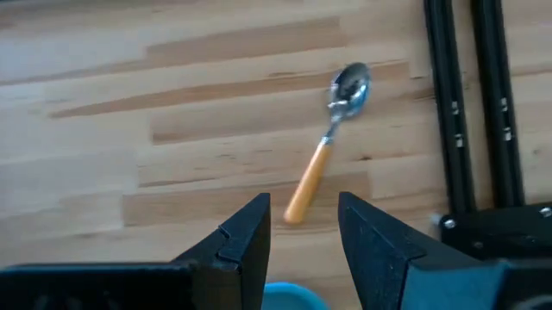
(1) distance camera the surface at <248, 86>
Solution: 323 mm
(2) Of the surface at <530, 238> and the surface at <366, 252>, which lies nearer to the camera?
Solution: the surface at <366, 252>
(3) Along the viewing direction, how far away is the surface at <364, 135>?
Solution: 325 mm
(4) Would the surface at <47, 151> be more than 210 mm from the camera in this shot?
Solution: yes
